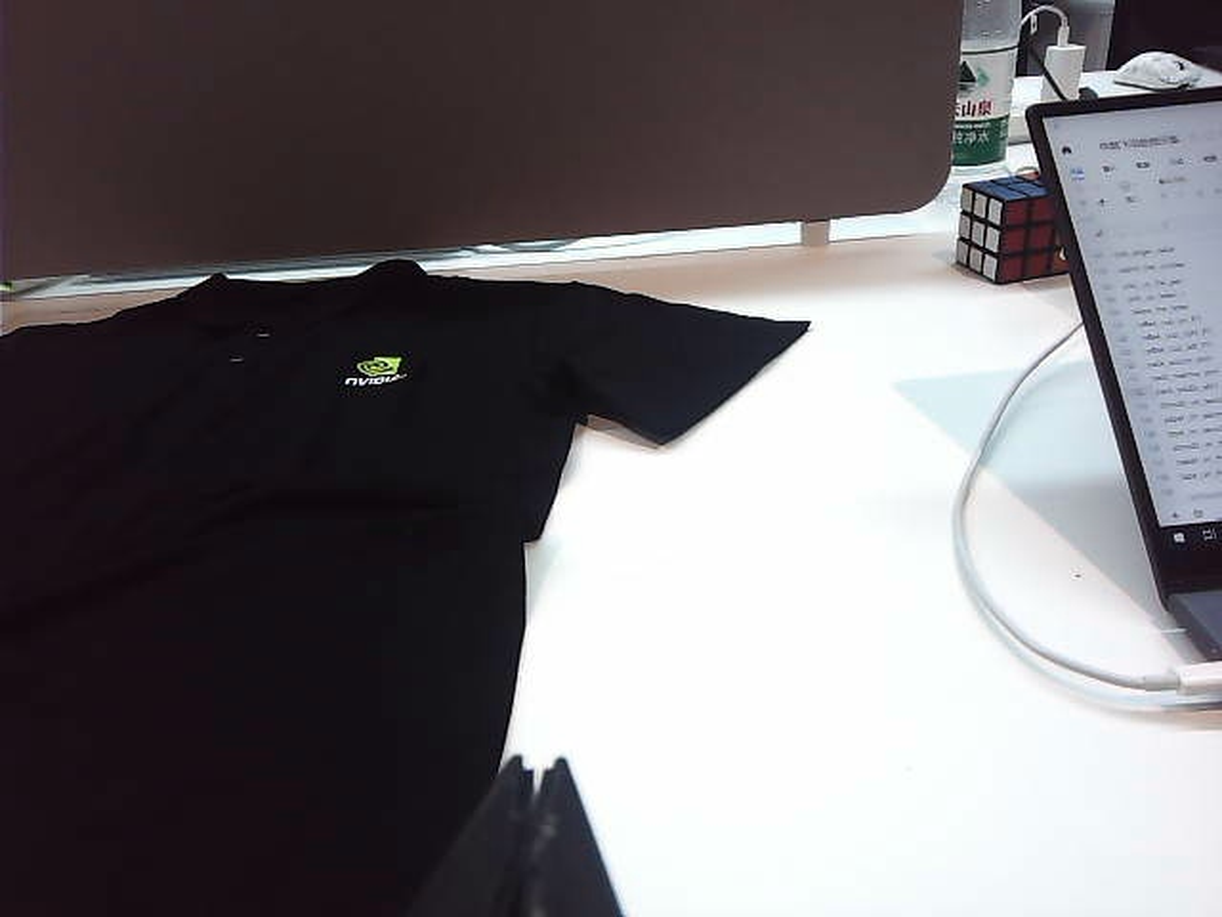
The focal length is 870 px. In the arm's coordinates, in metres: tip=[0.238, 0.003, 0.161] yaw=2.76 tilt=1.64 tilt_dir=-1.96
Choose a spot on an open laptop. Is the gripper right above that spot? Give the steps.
Open laptop: pixel (1146, 325)
Going straight down, the gripper lands: below the picture
Offset right in the picture: about 0.200 m
Offset up in the picture: about 0.253 m
Picture right, in the arm's axes = (cos(yaw), sin(yaw)) = (cos(2.76), sin(2.76)) = (-0.928, 0.372)
Picture up, in the arm's axes = (-sin(yaw), cos(yaw)) = (-0.372, -0.928)
Move = offset right * picture right + offset up * picture up = 0.200 * (-0.928, 0.372) + 0.253 * (-0.372, -0.928) = (-0.280, -0.160) m
Target = tip + move = (0.238, 0.003) + (-0.280, -0.160) = (-0.042, -0.157) m
Length of the move = sqrt((-0.280)^2 + (-0.160)^2) = 0.322 m
Lined up (within 0.02 m)? 0.322 >= 0.02, so no
